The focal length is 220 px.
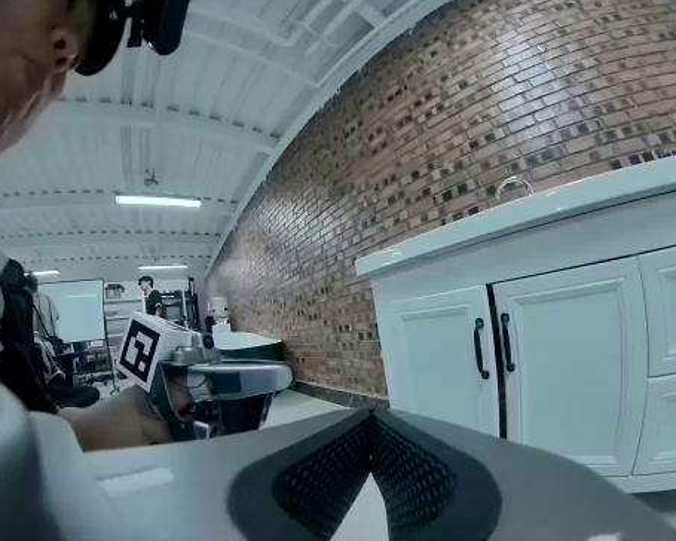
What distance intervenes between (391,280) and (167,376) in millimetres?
552

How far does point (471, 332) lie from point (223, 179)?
3.94 m

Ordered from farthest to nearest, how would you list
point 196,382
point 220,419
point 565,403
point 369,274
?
point 369,274 > point 565,403 > point 220,419 > point 196,382

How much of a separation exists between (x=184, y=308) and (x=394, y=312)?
4678 mm

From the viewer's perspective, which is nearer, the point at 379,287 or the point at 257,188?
the point at 379,287

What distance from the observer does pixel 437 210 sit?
1.00 meters

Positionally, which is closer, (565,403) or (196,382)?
(196,382)

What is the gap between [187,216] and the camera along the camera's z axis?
13.992 feet

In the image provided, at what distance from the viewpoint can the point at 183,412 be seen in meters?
0.18

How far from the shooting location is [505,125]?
0.73 meters

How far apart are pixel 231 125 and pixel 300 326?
7.966 feet

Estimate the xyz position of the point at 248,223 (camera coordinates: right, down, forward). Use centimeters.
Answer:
(-130.1, -69.3, 325.0)

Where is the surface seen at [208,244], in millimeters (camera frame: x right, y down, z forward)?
(-3052, -660, 5098)

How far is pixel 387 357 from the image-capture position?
629 mm

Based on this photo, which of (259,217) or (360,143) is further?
(259,217)

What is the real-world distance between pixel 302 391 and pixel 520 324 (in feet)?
7.01

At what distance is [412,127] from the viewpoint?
1.12 m

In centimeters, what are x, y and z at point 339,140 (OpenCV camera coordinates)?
(-0.9, -99.9, 164.3)

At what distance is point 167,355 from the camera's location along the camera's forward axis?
0.20 meters

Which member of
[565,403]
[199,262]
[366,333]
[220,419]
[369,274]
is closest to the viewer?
[220,419]

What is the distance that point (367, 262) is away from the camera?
0.65 m

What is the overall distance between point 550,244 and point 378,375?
1.20m

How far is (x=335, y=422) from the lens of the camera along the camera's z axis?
8.6 centimetres
